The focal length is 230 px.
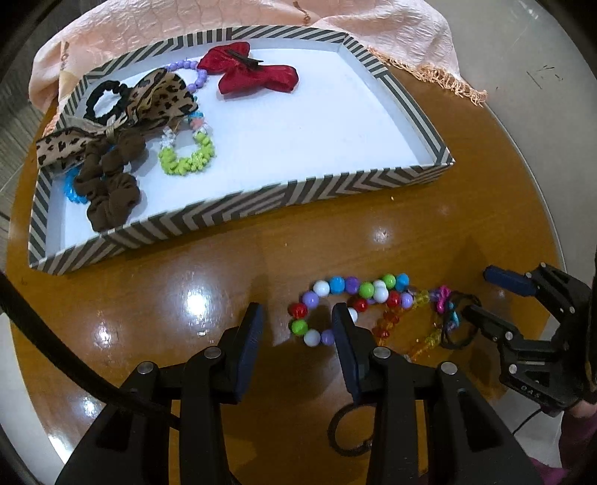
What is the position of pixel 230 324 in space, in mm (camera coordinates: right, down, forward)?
(-39, 42, 123)

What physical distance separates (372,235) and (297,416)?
0.131 metres

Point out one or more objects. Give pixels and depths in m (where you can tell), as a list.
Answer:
- multicolored bead bracelet [347,298]
- wooden table [428,231]: 0.167 m
- striped tray [238,212]: 0.126 m

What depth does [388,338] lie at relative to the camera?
0.448 feet

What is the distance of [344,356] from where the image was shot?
87 millimetres

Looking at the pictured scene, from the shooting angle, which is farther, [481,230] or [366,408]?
[481,230]

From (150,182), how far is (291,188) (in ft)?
0.336

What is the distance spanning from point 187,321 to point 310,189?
0.105 metres

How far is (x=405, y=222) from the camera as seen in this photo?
165 mm

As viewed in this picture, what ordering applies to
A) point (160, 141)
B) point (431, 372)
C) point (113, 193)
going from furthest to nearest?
point (160, 141) → point (113, 193) → point (431, 372)

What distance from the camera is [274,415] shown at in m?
0.112

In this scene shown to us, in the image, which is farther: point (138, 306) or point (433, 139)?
point (433, 139)

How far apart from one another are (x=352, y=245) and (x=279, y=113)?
125 mm

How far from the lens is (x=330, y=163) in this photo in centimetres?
16.3

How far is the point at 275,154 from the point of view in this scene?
15.5 centimetres

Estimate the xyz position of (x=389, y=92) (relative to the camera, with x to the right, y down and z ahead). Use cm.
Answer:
(9.5, -16.5, 18.3)

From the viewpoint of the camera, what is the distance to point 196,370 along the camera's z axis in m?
0.065

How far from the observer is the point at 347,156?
0.551 ft
